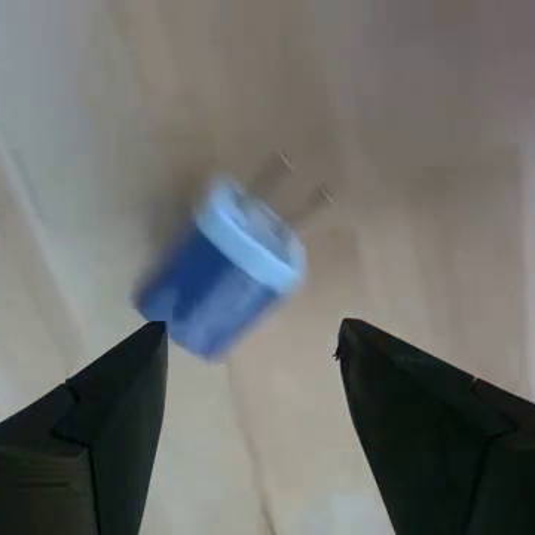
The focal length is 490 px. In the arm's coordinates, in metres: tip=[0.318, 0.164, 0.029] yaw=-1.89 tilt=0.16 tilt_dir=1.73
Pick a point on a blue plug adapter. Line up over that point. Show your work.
Blue plug adapter: pixel (223, 274)
Going straight down, the gripper lands at: (268, 323)
Error right in the picture ≈ -0.011 m
Error up in the picture ≈ 0.015 m
Picture right, in the arm's axes = (cos(yaw), sin(yaw)) = (cos(-1.89), sin(-1.89)) = (-0.314, -0.949)
Picture up, in the arm's axes = (-sin(yaw), cos(yaw)) = (0.949, -0.314)
Move = error right × picture right + error up × picture up = -0.011 × (-0.314, -0.949) + 0.015 × (0.949, -0.314) = (0.018, 0.006) m
Target = tip + move = (0.318, 0.164) + (0.018, 0.006) = (0.336, 0.170) m
Length of the move = √(0.018² + 0.006²) = 0.019 m
Lined up before moving (within 0.02 m)? 0.019 < 0.02, so yes
